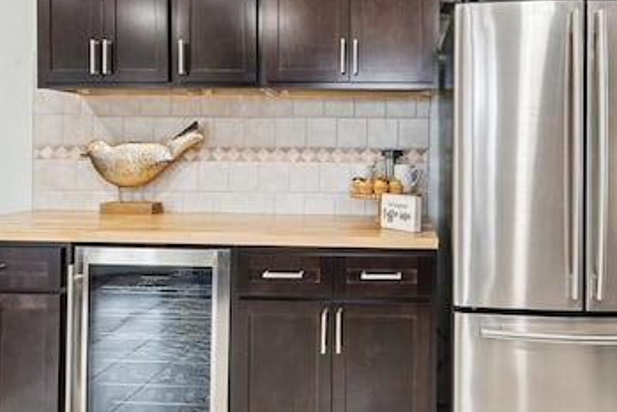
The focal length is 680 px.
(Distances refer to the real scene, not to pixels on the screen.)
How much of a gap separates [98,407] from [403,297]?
1.30 metres

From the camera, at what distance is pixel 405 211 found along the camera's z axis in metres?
2.73

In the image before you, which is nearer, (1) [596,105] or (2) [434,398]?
(1) [596,105]

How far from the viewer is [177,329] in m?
2.82

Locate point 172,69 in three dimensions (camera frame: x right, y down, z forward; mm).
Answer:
(-599, -611, 3067)

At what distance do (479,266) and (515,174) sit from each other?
0.34 metres

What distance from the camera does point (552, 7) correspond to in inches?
84.7

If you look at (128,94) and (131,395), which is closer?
(131,395)

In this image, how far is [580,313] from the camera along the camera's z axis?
2.26 m

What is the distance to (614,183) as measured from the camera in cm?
218

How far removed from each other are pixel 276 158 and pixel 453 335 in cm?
140

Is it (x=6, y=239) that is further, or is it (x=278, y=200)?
(x=278, y=200)

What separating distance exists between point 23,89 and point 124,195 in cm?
75

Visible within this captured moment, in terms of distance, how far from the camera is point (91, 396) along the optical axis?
9.46ft

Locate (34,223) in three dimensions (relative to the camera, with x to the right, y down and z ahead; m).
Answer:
(-1.15, 0.07, 3.04)

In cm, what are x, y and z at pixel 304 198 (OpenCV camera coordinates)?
(-1, -4, 341)

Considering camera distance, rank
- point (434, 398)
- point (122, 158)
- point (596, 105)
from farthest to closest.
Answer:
point (122, 158)
point (434, 398)
point (596, 105)

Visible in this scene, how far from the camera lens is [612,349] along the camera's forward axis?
2242 mm

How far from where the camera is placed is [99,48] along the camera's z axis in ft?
10.2

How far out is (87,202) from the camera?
3593 mm

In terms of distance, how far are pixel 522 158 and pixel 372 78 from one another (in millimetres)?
903

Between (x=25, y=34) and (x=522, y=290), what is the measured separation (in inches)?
109

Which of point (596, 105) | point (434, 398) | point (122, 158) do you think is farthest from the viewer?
point (122, 158)
